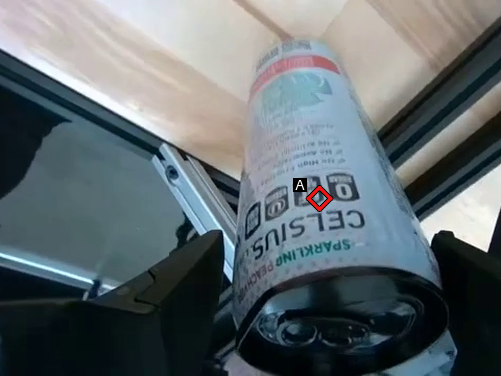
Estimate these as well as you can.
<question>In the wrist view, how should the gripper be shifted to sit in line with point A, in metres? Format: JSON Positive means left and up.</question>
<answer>{"left_m": 0.005, "up_m": 0.024}</answer>
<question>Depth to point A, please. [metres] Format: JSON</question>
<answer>{"result_m": 0.085}</answer>
